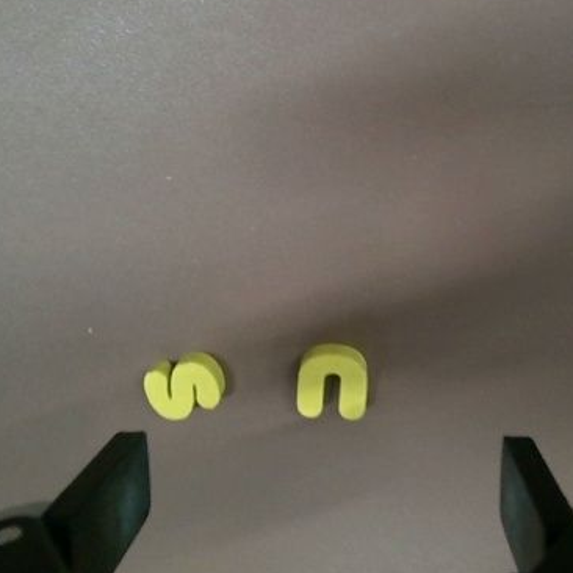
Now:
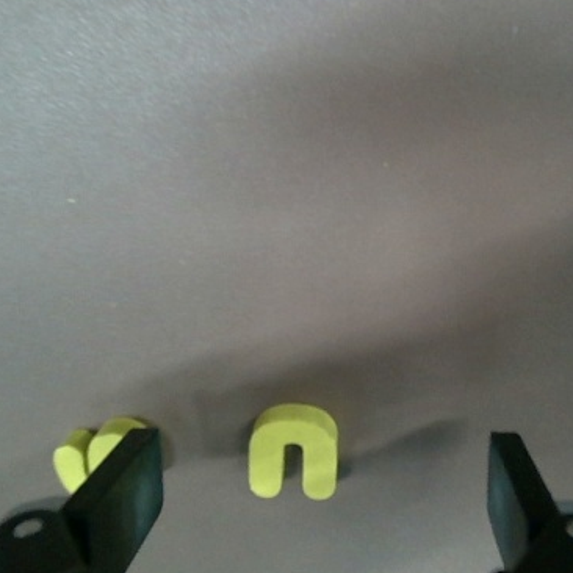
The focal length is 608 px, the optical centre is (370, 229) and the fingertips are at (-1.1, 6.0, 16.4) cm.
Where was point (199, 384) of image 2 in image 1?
[260, 324]
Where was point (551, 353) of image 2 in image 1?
[539, 309]
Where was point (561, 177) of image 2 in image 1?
[547, 171]
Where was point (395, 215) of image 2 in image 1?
[418, 196]
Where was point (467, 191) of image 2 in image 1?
[474, 180]
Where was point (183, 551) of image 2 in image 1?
[240, 461]
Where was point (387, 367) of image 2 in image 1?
[410, 314]
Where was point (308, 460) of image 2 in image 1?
[344, 387]
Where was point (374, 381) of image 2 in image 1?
[399, 325]
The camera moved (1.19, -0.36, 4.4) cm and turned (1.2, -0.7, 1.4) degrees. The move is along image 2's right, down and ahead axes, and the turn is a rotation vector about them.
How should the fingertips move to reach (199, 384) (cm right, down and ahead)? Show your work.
Same point in image 1: (260, 324)
Lens distortion: small
With the camera's turn undone = (260, 324) rotated by (-1.2, 0.7, -1.4) degrees = (270, 339)
Disparity in x = 270 − 199 = 71 px
Pixels from centre = 270 − 370 = -100 px
Depth = (focal length × move right − pixels from centre × move ahead) / disparity = (608 × 1.19 − (-100) × 4.4) / 71 = (723.52 − (-440)) / 71 = 1163.52 / 71 = 16.4 cm
Right of the camera = (x − centre x) × depth / focal length = (199 − 370) × 16.4 / 608 = -4.6 cm
Down from the camera = (y − centre y) × depth / focal length = (384 − 229) × 16.4 / 608 = 4.2 cm
From the fingertips = (right, down, depth) − fingertips = (-4.6, 4.2, 16.4) − (-1.1, 6.0, 16.4) = (-3.5, -1.8, 0.0) cm
Between the fingers? no
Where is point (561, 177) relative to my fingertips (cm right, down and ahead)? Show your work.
Same point in image 1: (547, 171)
Lens distortion: small
With the camera's turn undone = (547, 171) rotated by (-1.2, 0.7, -1.4) degrees = (553, 179)
Disparity in x = 553 − 561 = -8 px, too small to triangulate
Depth by eye ≈ 14.6 cm
Right of the camera = (x − centre x) × depth / focal length = (561 − 370) × 14.6 / 608 = 4.6 cm
Down from the camera = (y − centre y) × depth / focal length = (177 − 229) × 14.6 / 608 = -1.2 cm
From the fingertips = (right, down, depth) − fingertips = (4.6, -1.2, 14.6) − (-1.1, 6.0, 16.4) = (5.7, -7.2, -1.8) cm
Between the fingers? no
